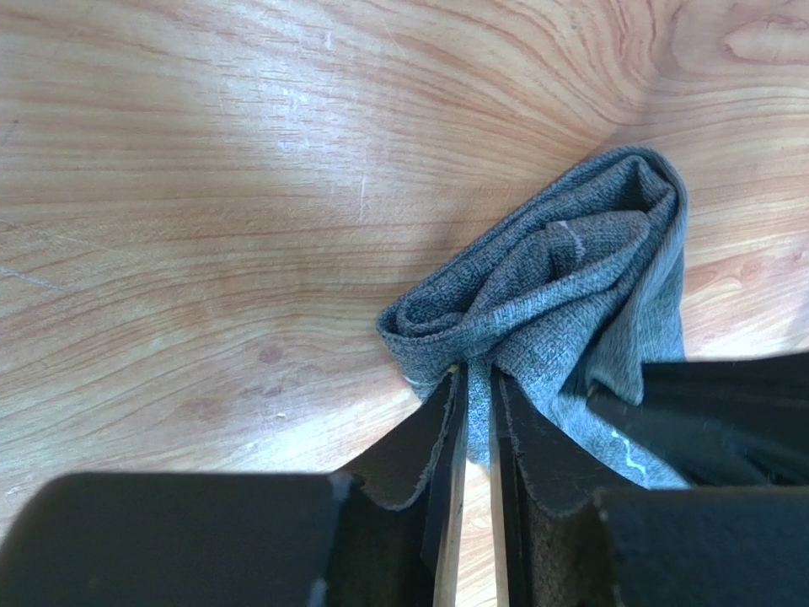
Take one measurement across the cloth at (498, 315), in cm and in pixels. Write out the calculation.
Actual size ≈ 8.6 cm
Edges: (382, 314), (680, 317)
Size in pixels = sqrt((680 - 382)^2 + (317 - 314)^2) = 298 px
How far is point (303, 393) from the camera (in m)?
0.14
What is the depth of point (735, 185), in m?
0.21
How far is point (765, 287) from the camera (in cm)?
28.7
